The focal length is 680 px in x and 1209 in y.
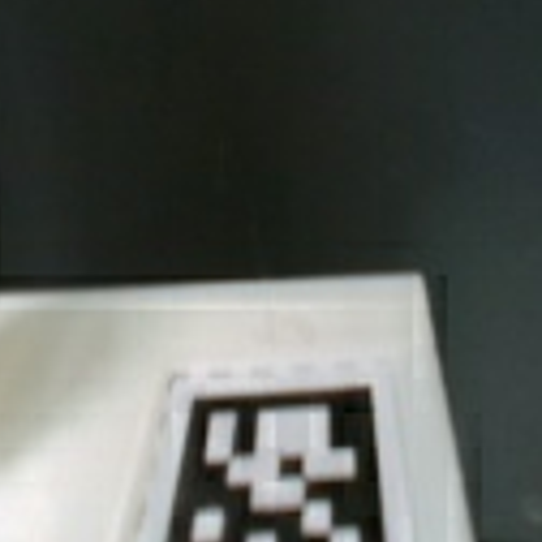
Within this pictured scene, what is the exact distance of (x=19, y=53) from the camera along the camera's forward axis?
5.74 inches

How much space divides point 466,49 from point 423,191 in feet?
0.063

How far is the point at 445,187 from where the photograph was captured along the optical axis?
0.142 metres

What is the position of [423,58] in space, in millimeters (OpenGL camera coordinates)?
(31, 25, -136)

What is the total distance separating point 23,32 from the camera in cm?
14.5

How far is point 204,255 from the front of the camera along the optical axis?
0.152 meters

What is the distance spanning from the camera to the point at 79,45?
0.472 feet

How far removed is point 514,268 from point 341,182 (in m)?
0.040

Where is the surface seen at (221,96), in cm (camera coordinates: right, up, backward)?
(-1.0, 2.0, -14.3)

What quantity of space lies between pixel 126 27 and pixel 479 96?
0.239ft

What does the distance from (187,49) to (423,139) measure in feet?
0.165

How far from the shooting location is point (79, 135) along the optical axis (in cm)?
14.8

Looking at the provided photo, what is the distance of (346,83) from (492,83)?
3.0cm

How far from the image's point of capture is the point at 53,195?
0.499ft

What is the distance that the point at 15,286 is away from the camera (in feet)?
0.521

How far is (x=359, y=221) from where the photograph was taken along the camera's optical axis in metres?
0.146

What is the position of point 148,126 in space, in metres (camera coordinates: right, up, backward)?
(-0.025, 0.017, -0.146)
